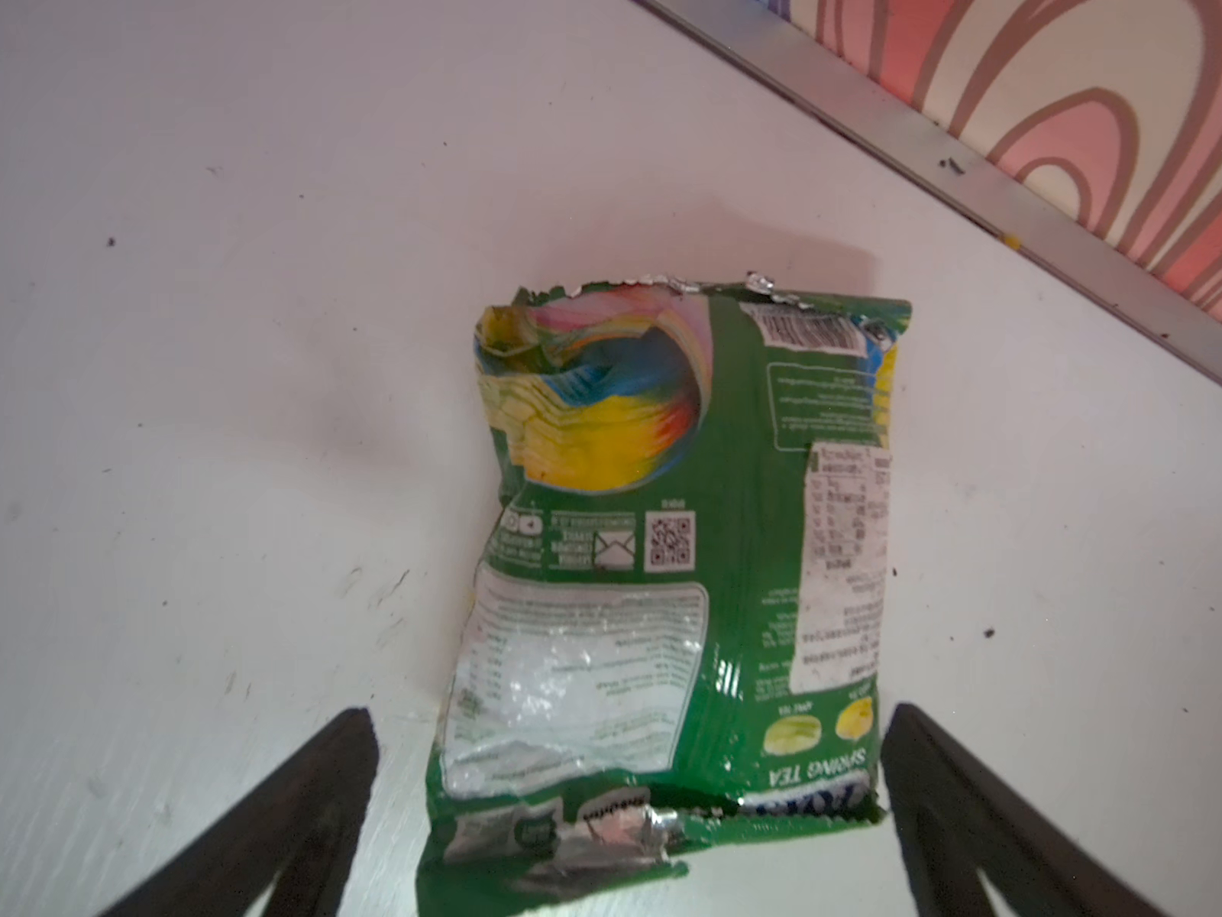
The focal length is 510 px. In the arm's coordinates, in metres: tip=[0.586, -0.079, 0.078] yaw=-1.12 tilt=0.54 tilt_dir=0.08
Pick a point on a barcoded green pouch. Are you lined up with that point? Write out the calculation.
Barcoded green pouch: at (657, 717)
Where the gripper would land: (598, 693)
Offset right in the picture ≈ 0.016 m
Offset up in the picture ≈ -0.009 m
Picture right, in the arm's axes = (cos(yaw), sin(yaw)) = (cos(-1.12), sin(-1.12)) = (0.436, -0.900)
Picture up, in the arm's axes = (-sin(yaw), cos(yaw)) = (0.900, 0.436)
Move = offset right · picture right + offset up · picture up = 0.016 · (0.436, -0.900) + (-0.009) · (0.900, 0.436) = (-0.001, -0.018) m
Goal = tip + move = (0.586, -0.079) + (-0.001, -0.018) = (0.585, -0.097) m
Distance to move = √((-0.001)² + (-0.018)²) = 0.018 m
Lined up (within 0.02 m)? 0.018 < 0.02, so yes
